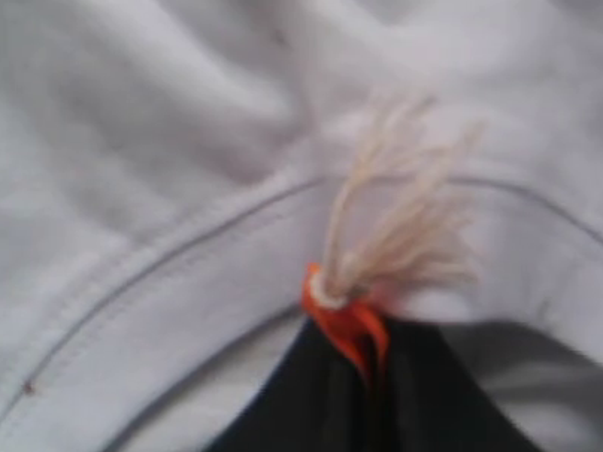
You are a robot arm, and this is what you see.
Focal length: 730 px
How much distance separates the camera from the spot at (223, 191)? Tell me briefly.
Around 11.4 centimetres.
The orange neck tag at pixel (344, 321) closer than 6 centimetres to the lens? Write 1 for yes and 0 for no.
0
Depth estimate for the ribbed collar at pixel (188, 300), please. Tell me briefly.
Roughly 11.9 centimetres.
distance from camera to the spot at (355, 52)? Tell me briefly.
10.5 centimetres, roughly.
